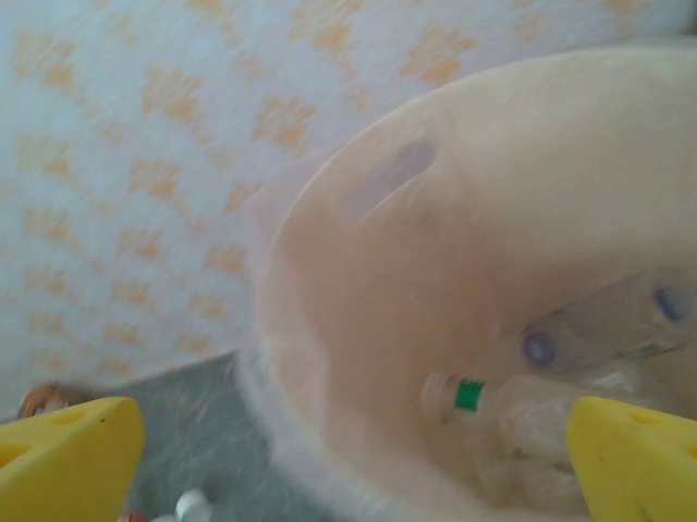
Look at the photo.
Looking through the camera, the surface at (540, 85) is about 269 mm away.
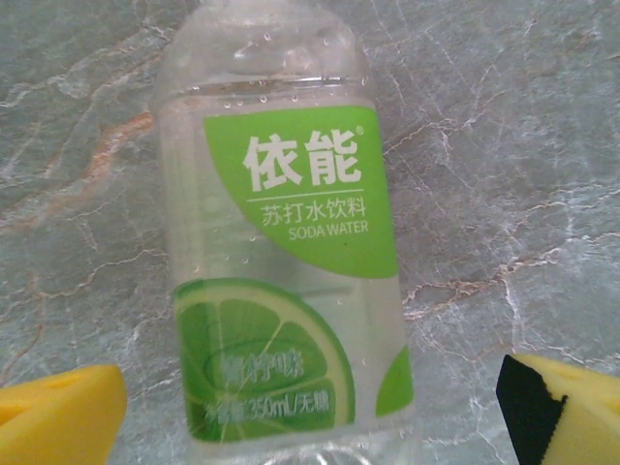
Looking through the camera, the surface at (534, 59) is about 155 mm away.
